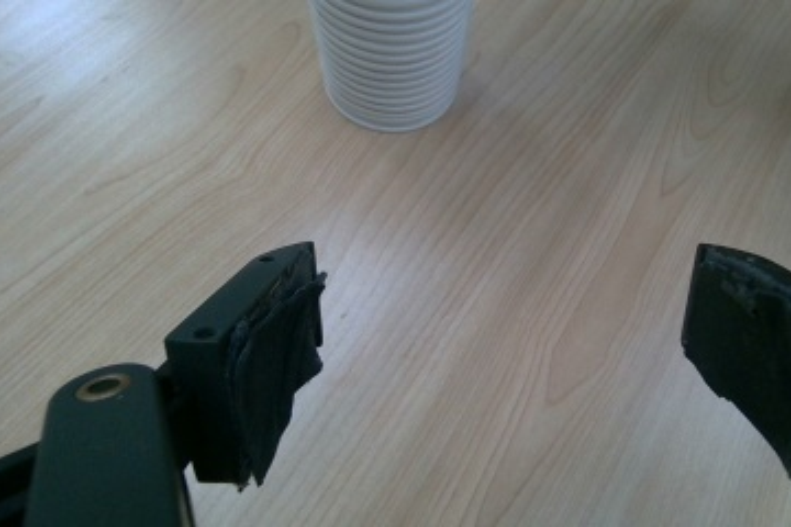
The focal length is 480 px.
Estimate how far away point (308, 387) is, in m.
0.195
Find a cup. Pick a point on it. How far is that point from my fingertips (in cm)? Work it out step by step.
Where the fingertips would meet: pixel (495, 295), depth ≈ 11.4 cm
Cup: pixel (392, 42), depth ≈ 19.5 cm
Ahead = object depth - fingertip depth = 19.5 - 11.4 = 8.1 cm
Right of the fingertips ≈ -3.5 cm
Down from the fingertips ≈ -9.8 cm
Straight-line distance = √(ahead² + right² + down²) = √(8.1² + (-3.5)² + (-9.8)²) = 13.2 cm
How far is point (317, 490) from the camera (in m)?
0.182
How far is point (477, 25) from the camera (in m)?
0.282
